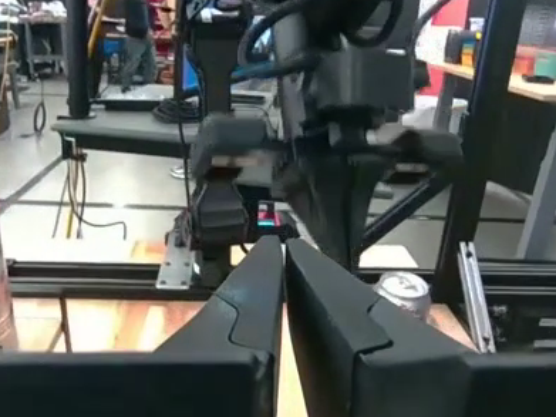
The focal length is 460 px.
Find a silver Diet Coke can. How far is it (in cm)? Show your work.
Position in the image: (400, 286)
Opposite edges: (381, 276), (429, 303)
Size in pixels = sqrt((429 - 381)**2 + (303 - 276)**2) = 55 px
Physical size ~ 6.0 cm
Distance = focal length * physical size / size in pixels = 460 * 6.0 / 55 = 50.2 cm
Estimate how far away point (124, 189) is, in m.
3.248
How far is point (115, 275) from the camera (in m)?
0.723
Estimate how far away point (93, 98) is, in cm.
117.9
